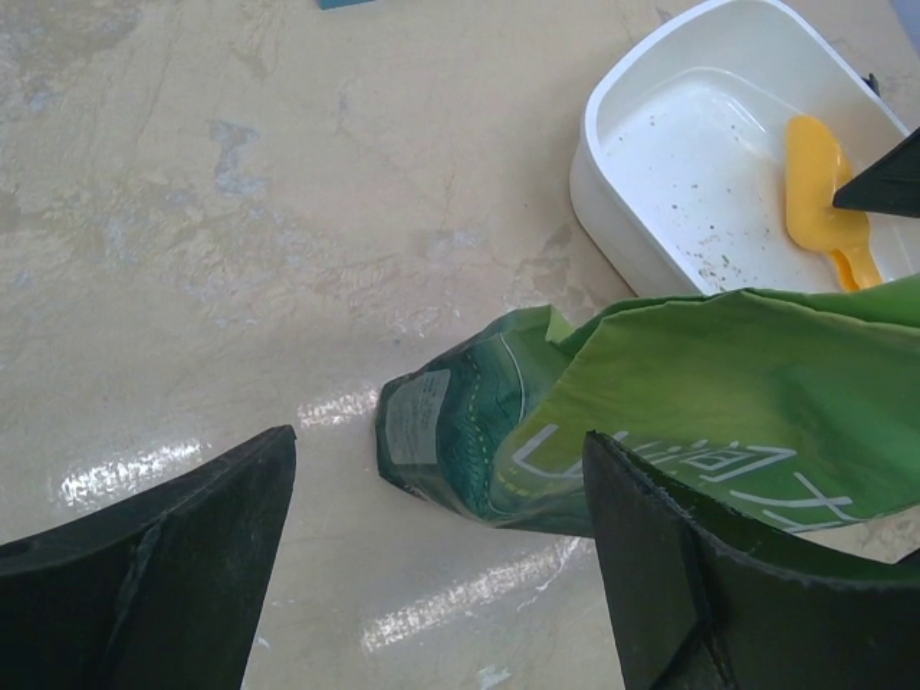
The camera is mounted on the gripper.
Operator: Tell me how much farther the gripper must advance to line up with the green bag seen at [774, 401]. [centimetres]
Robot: 0.9 centimetres
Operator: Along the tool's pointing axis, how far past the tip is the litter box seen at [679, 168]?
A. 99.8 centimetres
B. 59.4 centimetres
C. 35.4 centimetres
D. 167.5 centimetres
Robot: C. 35.4 centimetres
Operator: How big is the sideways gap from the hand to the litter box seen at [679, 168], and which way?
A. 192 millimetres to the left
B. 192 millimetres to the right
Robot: B. 192 millimetres to the right
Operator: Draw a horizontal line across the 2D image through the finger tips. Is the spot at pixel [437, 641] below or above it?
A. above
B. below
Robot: B. below
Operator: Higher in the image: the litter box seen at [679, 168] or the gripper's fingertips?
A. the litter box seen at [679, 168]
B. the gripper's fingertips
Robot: A. the litter box seen at [679, 168]
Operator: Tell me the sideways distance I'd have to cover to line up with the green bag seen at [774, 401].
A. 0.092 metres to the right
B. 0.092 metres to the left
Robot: A. 0.092 metres to the right
